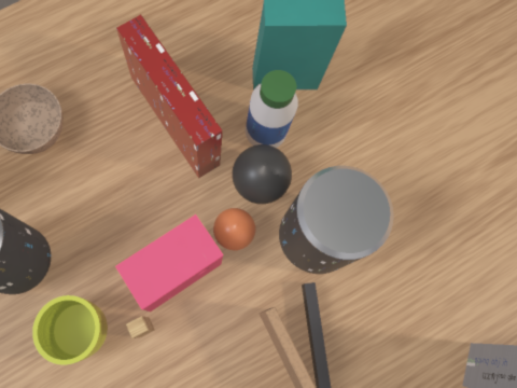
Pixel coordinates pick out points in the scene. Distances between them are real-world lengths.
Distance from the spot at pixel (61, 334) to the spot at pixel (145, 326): 9.8 centimeters
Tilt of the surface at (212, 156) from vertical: 0 deg
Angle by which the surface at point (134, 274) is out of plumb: 90 deg
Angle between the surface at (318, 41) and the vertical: 0 deg
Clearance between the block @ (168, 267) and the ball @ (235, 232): 0.7 centimeters
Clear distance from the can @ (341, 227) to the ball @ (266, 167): 1.2 centimeters
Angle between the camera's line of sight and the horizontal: 73 deg
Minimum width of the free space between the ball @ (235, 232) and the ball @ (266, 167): 1.0 centimeters
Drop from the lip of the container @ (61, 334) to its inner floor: 4.1 centimeters
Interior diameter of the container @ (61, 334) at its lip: 4.8 centimeters
